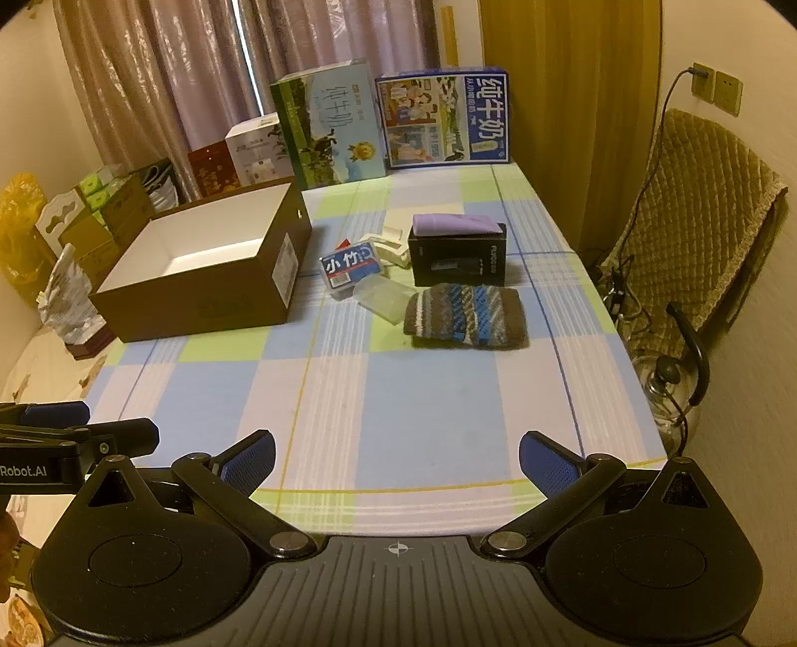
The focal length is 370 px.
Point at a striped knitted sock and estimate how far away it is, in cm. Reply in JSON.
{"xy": [482, 315], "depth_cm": 43.4}
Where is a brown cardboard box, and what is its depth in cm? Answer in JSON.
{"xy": [195, 290], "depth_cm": 45.9}
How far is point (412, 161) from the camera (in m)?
0.790
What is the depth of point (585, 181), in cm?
89.4
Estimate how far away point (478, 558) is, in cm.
5.3
